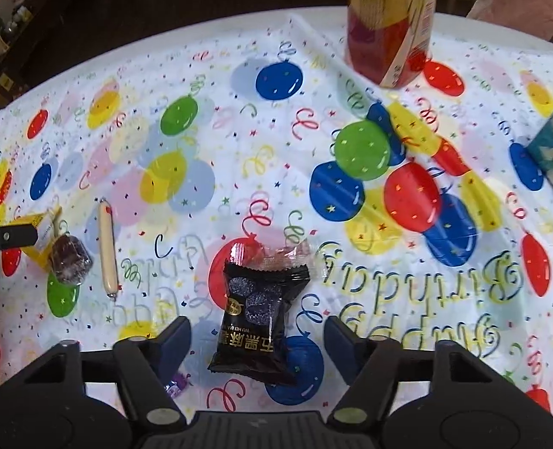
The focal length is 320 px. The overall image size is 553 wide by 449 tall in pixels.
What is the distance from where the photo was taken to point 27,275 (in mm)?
243

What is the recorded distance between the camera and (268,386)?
0.185m

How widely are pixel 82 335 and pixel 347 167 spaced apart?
9.80 inches

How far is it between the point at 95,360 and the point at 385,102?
0.809 feet

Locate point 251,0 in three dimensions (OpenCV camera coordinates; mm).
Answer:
(-116, -1260, 1457)

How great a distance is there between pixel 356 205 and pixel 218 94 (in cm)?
16.3

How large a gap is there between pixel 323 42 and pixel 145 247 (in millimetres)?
234

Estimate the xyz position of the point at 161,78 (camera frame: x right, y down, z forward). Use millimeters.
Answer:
(-119, -158, 298)

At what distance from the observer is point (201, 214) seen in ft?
0.769

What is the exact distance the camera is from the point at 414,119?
0.735 feet

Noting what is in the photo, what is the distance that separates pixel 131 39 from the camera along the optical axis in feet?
5.016

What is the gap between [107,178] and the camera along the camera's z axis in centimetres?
26.3

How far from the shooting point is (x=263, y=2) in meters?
1.431

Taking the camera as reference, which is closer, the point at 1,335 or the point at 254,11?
the point at 1,335

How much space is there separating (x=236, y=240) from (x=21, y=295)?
0.234m

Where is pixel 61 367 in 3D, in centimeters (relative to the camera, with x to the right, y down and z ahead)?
(-5.9, 3.8, 6.6)

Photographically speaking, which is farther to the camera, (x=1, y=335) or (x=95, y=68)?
(x=95, y=68)

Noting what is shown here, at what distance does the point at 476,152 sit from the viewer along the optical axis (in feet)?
0.714

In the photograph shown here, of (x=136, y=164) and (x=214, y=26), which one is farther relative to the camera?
(x=214, y=26)

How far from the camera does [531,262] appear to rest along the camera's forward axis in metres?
0.181

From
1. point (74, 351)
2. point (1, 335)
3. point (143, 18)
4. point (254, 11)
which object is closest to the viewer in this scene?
point (74, 351)

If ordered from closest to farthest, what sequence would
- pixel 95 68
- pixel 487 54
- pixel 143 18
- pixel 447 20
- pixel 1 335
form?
1. pixel 1 335
2. pixel 487 54
3. pixel 447 20
4. pixel 95 68
5. pixel 143 18

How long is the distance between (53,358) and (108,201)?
214 mm
